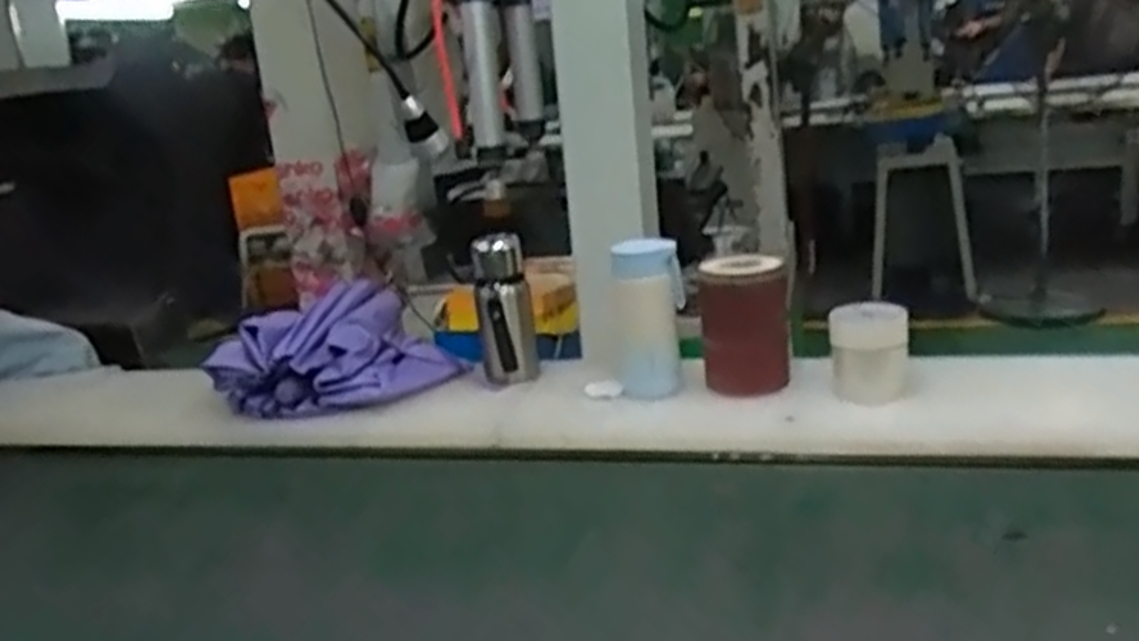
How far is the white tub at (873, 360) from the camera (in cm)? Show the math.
Edge pixels: (867, 301), (867, 405)
True size ≈ 12.0 cm
Size in pixels = 405 - 301 = 104 px
Focal length ≈ 1020 px
Distance = focal length * true size / size in pixels = 1020 * 12.0 / 104 = 117.7 cm
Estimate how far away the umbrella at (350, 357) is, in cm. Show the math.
Edge pixels: (202, 364), (467, 369)
True size ≈ 34.3 cm
Size in pixels = sqrt((467 - 202)^2 + (369 - 364)^2) = 265 px
Distance = focal length * true size / size in pixels = 1020 * 34.3 / 265 = 132.0 cm
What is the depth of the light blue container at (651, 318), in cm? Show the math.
Edge pixels: (644, 238), (654, 398)
True size ≈ 18.7 cm
Size in pixels = sqrt((654 - 644)^2 + (398 - 238)^2) = 160 px
Distance = focal length * true size / size in pixels = 1020 * 18.7 / 160 = 119.2 cm
